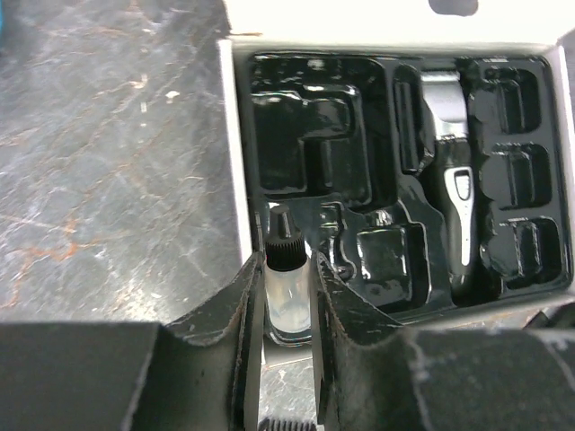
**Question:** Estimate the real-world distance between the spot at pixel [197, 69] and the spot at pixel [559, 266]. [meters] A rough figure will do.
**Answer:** The distance is about 0.33 m.

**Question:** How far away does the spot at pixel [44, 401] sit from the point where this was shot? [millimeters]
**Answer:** Somewhere near 30 mm.

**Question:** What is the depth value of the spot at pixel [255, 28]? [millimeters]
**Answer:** That's 218 mm.

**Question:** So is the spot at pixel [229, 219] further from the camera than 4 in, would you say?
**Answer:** Yes

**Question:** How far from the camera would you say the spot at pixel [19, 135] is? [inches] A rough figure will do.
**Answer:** 9 in.

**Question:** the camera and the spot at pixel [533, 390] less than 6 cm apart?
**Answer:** Yes

